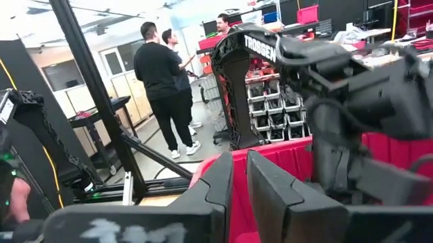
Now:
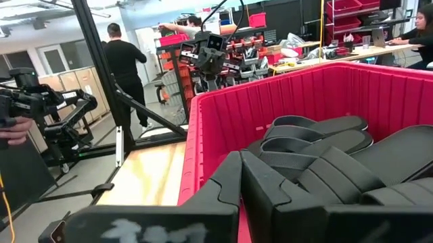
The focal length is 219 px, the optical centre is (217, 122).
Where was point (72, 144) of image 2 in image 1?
[85, 184]
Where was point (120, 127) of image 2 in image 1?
[128, 173]
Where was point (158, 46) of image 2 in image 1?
[198, 50]
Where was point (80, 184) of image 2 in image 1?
hidden
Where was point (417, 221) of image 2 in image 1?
on the gripper
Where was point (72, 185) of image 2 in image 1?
hidden
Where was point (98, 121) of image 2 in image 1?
[145, 122]
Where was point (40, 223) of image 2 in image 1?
hidden
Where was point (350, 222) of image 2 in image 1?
on the gripper
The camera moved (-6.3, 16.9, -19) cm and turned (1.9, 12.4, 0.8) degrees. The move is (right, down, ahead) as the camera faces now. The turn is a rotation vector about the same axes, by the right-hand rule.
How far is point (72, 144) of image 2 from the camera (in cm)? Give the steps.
Same point in image 1: (85, 184)
Lens distortion: small
With the camera's turn undone = (85, 184) rotated by (-1.9, -12.4, -0.8) degrees = (8, 207)
Shift in x = 8 - 72 = -64 px
Pixels from centre = 8 - 217 = -209 px
Depth = (focal length * move right - pixels from centre * move ahead) / shift = (219 * (-6.3) - (-209) * (-19)) / (-64) = (-1379.7 - 3971) / (-64) = -5350.7 / (-64) = 83.6 cm
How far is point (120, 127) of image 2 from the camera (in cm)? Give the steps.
Same point in image 1: (128, 173)
Lens distortion: small
With the camera's turn undone = (128, 173) rotated by (-1.9, -12.4, -0.8) degrees = (66, 189)
Shift in y = 189 - 127 = 62 px
Pixels from centre = 189 - 122 = 67 px
Depth = (focal length * move down - pixels from centre * move ahead) / shift = (219 * 16.9 - 67 * (-19)) / 62 = (3701.1 - (-1273)) / 62 = 4974.1 / 62 = 80.2 cm
